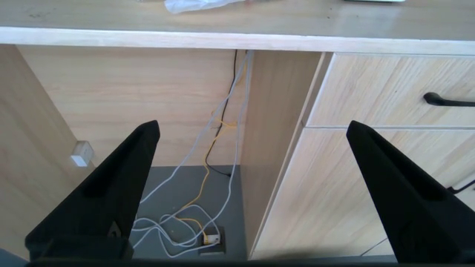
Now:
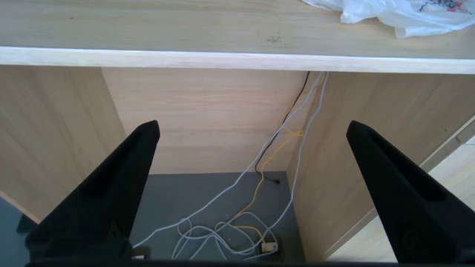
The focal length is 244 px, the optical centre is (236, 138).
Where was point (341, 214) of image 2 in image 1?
[259, 206]
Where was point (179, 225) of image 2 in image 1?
hidden
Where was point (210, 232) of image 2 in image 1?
[153, 224]
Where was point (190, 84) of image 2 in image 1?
[119, 76]
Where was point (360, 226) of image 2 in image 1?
[266, 217]
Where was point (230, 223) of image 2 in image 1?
[175, 216]
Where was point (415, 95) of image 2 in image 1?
[284, 79]
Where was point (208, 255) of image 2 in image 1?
[149, 247]
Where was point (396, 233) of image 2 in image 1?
on the gripper
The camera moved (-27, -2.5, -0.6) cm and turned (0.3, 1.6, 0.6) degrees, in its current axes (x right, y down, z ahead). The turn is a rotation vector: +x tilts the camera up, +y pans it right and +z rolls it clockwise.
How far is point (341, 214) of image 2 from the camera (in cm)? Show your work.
Match in image 1: (259, 206)
Lens distortion: small
Corrected for the turn = (259, 206) rotated by (-0.3, -1.6, -0.6) degrees = (253, 207)
Shift in x = 253 - 341 = -88 px
Pixels from centre = 253 - 236 = 17 px
Depth = (focal length × move right - pixels from centre × move ahead) / shift = (244 × (-27) - 17 × (-0.6)) / (-88) = (-6588 - (-10.2)) / (-88) = -6577.8 / (-88) = 74.7 cm
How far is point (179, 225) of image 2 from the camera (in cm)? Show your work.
Match in image 1: hidden, so can't triangulate
Depth by eye ≈ 106.1 cm
